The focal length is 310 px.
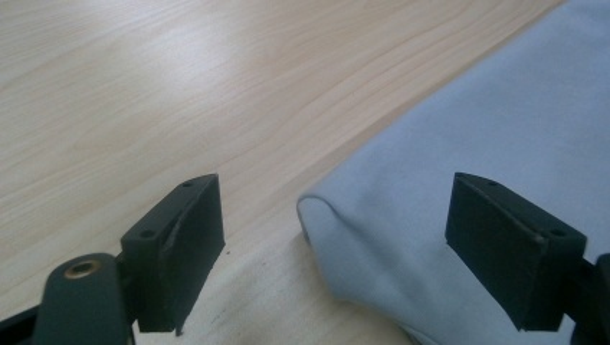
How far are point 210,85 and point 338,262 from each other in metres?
0.139

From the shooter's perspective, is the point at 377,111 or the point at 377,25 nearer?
the point at 377,111

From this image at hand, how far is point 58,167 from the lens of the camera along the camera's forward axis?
0.521 feet

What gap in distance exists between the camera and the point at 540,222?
69 mm

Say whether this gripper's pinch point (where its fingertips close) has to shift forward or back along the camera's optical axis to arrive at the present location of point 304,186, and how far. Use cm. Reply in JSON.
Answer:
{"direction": "forward", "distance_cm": 5.2}

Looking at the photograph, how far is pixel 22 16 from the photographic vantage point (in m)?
0.218

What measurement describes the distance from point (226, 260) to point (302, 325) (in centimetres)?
4.4

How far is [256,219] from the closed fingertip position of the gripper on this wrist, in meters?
0.054

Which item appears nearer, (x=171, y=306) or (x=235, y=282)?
(x=171, y=306)

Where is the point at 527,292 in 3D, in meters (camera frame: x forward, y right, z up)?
(0.067, 0.048, -0.026)

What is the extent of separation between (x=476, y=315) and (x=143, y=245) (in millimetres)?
113

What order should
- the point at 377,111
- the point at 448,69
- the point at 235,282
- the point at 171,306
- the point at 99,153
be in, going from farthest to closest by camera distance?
the point at 448,69 > the point at 377,111 > the point at 99,153 > the point at 235,282 > the point at 171,306

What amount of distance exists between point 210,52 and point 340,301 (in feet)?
0.587

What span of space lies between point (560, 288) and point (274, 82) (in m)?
0.178

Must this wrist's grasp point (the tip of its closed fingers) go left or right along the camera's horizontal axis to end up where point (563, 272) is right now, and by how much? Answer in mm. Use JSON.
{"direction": "right", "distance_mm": 43}

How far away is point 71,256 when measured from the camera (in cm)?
13.7

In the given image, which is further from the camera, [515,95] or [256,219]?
[515,95]

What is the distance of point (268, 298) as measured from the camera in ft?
0.441

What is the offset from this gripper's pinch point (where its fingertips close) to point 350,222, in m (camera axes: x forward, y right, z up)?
(-0.010, 0.005, -0.009)

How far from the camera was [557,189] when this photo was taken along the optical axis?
0.575 ft

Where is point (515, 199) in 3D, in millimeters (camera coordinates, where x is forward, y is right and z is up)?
(80, 55, -7)

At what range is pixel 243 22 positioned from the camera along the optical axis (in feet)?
0.775

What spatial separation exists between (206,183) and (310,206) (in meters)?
0.035

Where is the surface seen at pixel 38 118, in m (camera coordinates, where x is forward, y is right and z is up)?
(0.174, -0.150, 0.031)

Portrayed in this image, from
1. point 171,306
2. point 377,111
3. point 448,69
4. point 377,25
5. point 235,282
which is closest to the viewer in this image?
point 171,306

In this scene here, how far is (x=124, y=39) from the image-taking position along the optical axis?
0.214 m

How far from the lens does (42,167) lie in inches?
6.22
